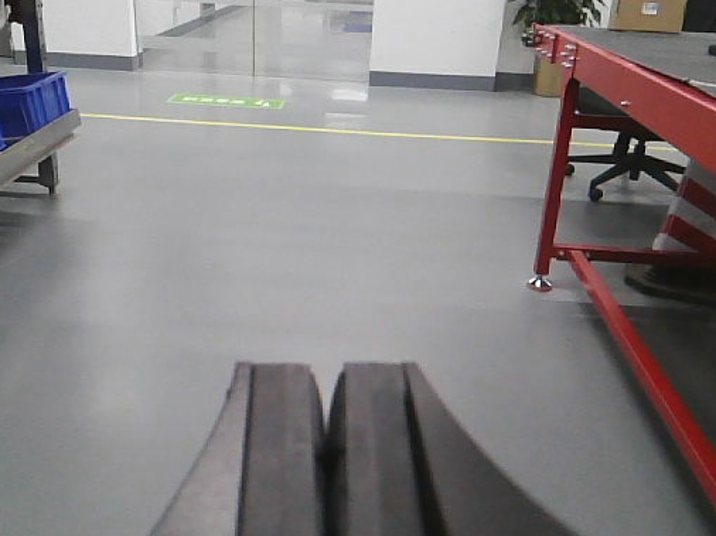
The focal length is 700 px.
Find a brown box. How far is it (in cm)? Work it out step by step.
Position in the image: (643, 6)
Edge pixels: (611, 5), (683, 10)
Size in pixels = √((683 - 611)² + (10 - 5)²) = 72 px
True size ≈ 23.9 cm
Distance from the camera = focal length × true size / size in pixels = 700 × 23.9 / 72 = 232.4 cm
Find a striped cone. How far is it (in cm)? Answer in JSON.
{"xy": [696, 225], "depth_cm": 219.4}
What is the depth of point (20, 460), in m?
1.433
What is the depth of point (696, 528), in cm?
133.4
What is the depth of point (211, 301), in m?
2.071
